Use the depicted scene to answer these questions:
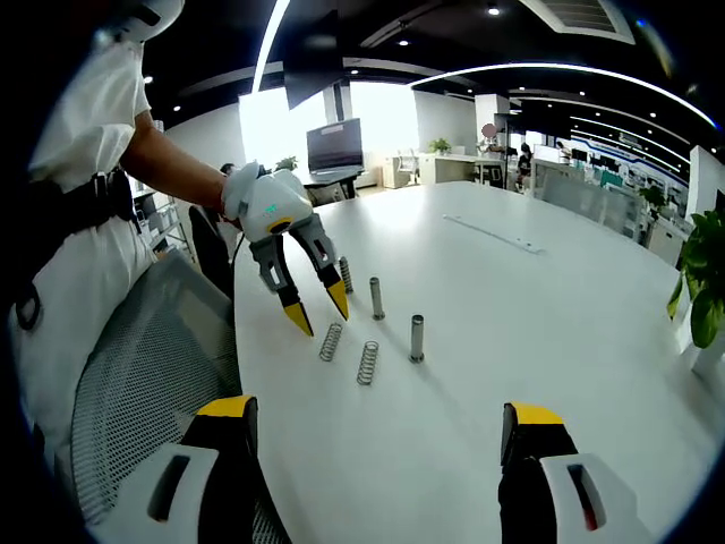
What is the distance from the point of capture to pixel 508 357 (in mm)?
238

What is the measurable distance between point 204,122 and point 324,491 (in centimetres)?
479.2

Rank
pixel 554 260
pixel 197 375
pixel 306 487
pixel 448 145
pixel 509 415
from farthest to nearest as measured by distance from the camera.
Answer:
pixel 448 145
pixel 554 260
pixel 197 375
pixel 306 487
pixel 509 415

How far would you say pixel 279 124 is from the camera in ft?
10.576

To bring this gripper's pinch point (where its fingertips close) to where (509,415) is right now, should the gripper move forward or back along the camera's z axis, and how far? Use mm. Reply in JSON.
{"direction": "back", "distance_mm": 38}

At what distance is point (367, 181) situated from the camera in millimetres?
4530

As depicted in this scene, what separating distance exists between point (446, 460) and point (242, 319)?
1.119ft

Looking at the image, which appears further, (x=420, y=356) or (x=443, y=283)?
(x=443, y=283)

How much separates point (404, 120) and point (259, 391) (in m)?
5.449

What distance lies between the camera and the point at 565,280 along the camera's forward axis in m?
0.342

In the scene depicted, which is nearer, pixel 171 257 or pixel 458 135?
pixel 171 257

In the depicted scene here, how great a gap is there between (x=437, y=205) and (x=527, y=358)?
25.11 inches

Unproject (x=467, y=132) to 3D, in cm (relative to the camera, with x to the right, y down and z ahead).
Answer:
(237.0, -398.6, 475.1)

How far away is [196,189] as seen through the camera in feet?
0.786

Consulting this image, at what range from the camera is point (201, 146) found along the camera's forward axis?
2.752 metres

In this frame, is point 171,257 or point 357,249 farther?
point 357,249

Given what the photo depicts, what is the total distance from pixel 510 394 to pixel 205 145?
15.463 ft

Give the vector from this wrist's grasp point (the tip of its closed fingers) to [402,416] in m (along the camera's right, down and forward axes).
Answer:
(0.024, 0.055, 0.075)

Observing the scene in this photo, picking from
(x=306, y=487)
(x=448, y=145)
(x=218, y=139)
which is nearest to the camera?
(x=306, y=487)

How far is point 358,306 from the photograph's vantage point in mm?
346

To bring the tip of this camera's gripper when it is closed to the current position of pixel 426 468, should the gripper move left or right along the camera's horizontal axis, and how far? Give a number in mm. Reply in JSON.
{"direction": "right", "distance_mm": 40}

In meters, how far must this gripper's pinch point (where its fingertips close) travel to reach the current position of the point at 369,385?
0.114

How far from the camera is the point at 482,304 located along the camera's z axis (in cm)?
32.0

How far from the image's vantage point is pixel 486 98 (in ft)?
12.743

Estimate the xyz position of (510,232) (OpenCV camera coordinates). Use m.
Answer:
(0.352, -0.148, 0.533)

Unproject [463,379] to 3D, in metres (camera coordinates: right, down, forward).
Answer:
(0.094, 0.092, 0.225)

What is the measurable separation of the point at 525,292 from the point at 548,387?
0.178 metres
